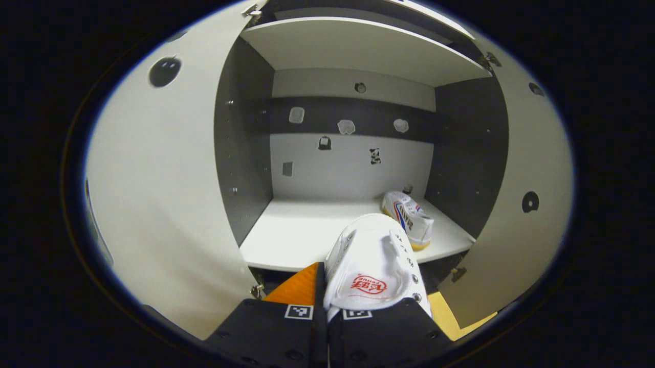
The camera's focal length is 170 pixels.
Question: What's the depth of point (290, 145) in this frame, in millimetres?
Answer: 434 mm.

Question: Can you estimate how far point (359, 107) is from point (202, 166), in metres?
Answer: 0.405 m.

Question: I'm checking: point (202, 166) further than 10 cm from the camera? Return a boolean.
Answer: True

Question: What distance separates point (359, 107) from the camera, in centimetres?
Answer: 39.4 cm.

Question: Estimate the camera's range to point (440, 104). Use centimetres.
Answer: 35.4 cm.

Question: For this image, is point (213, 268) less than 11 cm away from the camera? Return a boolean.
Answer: False

